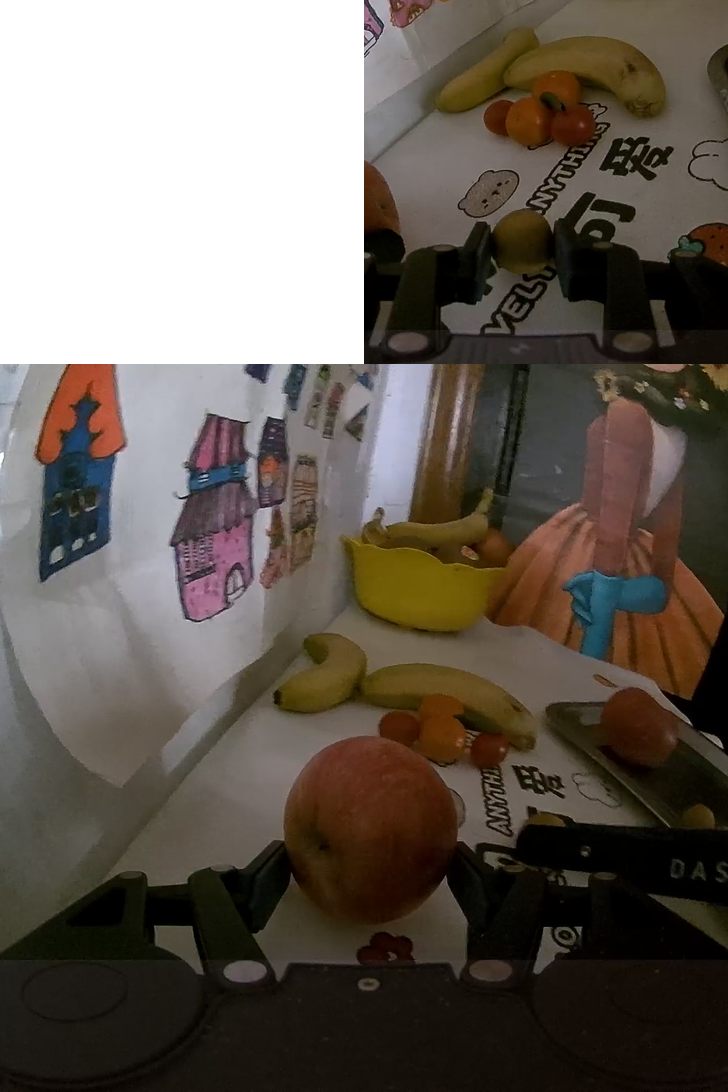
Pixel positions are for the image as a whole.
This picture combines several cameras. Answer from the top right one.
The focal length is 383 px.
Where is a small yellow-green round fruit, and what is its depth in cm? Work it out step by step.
Pixel: (521, 241)
Edge pixels: (519, 210), (526, 273)
Size in pixels = sqrt((526 - 519)**2 + (273 - 210)**2) = 63 px
Physical size ~ 2.2 cm
Depth = focal length * physical size / size in pixels = 383 * 2.2 / 63 = 13.4 cm
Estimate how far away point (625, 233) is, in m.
0.16
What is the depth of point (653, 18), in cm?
34.4
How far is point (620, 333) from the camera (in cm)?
5.6
